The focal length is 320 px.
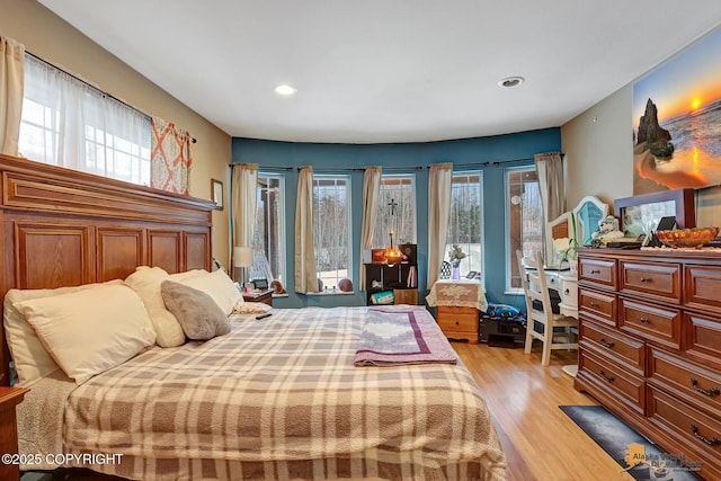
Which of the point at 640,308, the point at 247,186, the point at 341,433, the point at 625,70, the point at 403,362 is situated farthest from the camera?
the point at 247,186

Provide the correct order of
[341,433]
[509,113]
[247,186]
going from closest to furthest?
[341,433] < [509,113] < [247,186]

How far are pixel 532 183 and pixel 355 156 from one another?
91.6 inches

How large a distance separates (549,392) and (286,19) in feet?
10.8

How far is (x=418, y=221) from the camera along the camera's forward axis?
14.6 feet

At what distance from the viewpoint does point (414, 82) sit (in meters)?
2.69

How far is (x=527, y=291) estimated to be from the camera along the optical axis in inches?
134

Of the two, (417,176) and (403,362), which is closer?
(403,362)

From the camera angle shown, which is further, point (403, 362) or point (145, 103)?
point (145, 103)

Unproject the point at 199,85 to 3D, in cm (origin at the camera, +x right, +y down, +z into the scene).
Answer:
(-135, -131, 271)

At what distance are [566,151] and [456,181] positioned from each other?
4.23ft

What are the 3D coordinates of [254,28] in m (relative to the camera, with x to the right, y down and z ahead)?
(-0.65, -1.30, 1.98)

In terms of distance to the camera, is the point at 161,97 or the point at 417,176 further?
the point at 417,176

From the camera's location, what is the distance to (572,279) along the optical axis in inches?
113

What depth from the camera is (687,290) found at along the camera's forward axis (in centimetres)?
170

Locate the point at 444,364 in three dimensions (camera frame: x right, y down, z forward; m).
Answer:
(0.39, 0.58, 1.52)

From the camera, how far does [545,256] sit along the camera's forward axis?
392cm

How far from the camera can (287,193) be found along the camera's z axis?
14.2 ft

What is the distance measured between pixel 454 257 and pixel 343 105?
239cm

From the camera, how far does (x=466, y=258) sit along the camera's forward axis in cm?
441

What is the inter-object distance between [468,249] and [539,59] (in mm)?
2506

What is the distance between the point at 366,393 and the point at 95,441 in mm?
1102

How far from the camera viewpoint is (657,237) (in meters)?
2.00
